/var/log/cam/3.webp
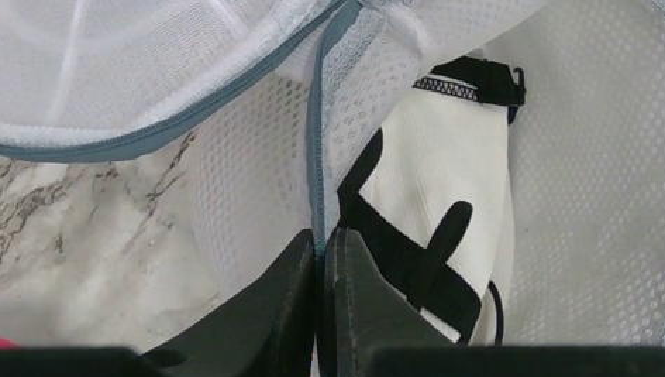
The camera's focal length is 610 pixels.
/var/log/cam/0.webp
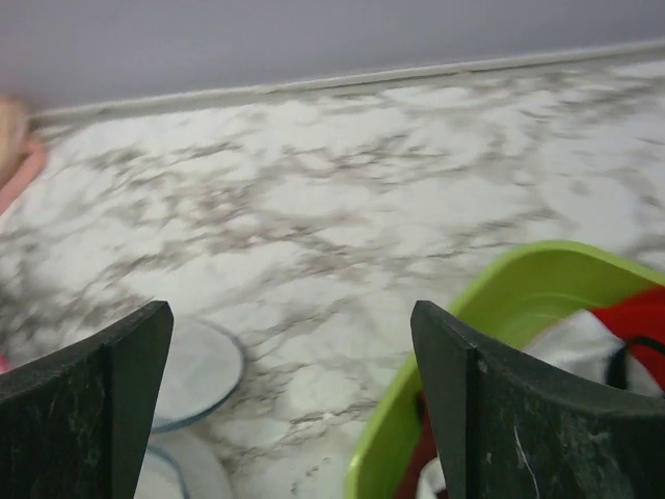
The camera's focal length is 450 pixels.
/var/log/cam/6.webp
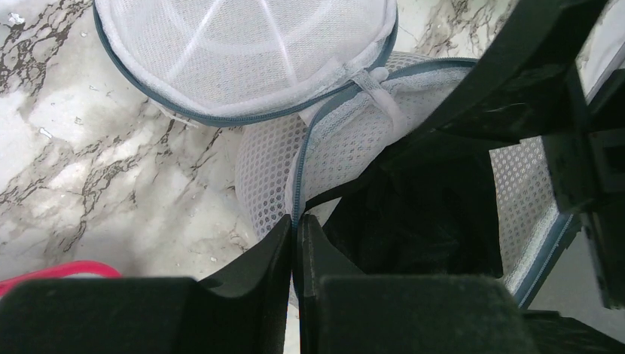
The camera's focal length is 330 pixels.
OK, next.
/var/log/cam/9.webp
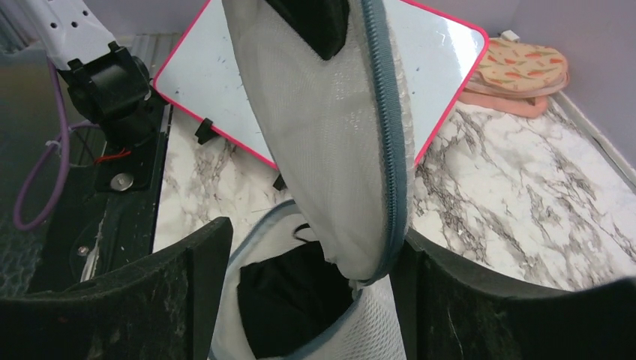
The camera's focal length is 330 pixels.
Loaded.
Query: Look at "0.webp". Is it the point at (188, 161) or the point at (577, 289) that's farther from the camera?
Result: point at (188, 161)
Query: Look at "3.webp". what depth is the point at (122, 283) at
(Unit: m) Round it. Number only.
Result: 0.26
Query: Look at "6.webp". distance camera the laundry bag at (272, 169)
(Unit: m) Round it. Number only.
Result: 0.15
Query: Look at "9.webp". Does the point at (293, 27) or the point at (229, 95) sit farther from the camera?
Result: point at (229, 95)
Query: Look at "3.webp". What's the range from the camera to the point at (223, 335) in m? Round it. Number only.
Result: 0.08
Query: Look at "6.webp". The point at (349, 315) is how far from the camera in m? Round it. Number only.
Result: 0.03
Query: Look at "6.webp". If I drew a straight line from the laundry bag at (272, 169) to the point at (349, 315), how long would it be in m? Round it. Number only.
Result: 0.13
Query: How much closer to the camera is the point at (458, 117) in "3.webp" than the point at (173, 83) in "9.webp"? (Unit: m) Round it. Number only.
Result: 0.29
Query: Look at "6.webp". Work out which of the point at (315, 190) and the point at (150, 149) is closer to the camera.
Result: point at (315, 190)
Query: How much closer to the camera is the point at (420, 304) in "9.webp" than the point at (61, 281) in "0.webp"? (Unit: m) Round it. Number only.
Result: 0.44
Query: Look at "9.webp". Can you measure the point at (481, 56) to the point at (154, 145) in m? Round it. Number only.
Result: 0.47
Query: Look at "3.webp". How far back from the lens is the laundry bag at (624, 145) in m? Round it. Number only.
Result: 0.20
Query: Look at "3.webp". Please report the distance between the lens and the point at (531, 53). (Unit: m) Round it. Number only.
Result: 0.21
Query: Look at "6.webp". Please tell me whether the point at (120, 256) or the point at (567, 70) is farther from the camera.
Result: point at (120, 256)
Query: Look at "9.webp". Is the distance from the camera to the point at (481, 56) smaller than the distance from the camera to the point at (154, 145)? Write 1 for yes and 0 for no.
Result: 1
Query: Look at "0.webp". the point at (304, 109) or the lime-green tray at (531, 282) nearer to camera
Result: lime-green tray at (531, 282)
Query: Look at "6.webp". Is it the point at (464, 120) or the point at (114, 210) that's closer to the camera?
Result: point at (464, 120)
